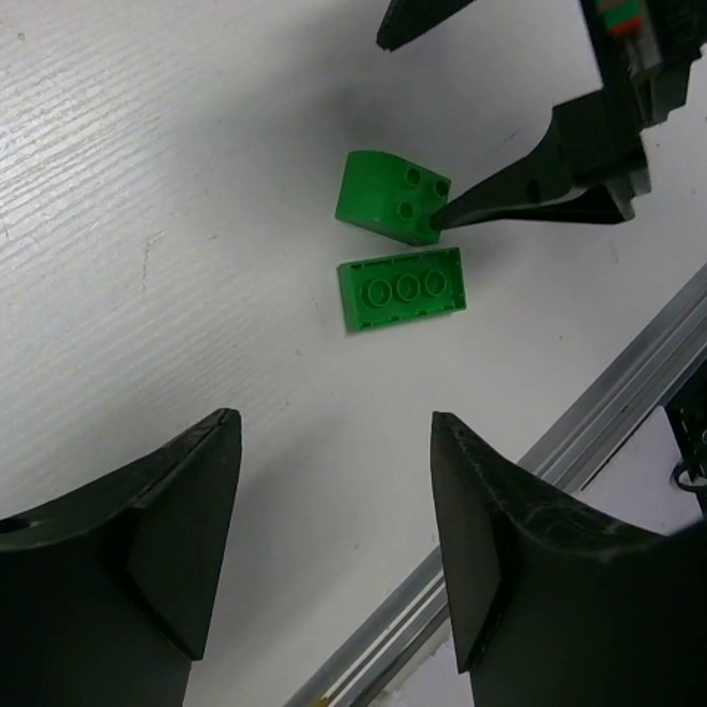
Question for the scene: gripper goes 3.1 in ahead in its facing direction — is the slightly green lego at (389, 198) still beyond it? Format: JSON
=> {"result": true}
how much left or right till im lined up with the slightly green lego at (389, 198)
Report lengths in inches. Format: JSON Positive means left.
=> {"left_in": -0.8}
